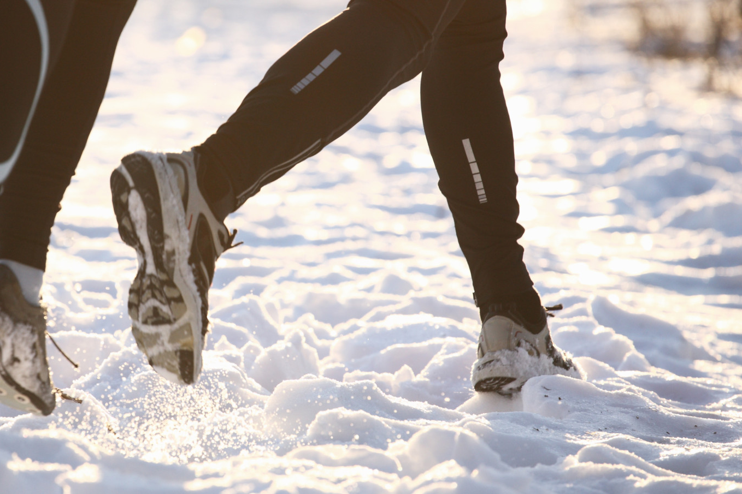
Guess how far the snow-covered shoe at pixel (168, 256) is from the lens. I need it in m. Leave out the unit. 1.169
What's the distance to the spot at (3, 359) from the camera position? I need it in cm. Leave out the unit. 113.2
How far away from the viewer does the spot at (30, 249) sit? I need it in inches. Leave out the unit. 47.1
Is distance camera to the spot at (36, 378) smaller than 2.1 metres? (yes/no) Yes.
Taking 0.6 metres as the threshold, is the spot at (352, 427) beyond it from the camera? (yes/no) Yes.
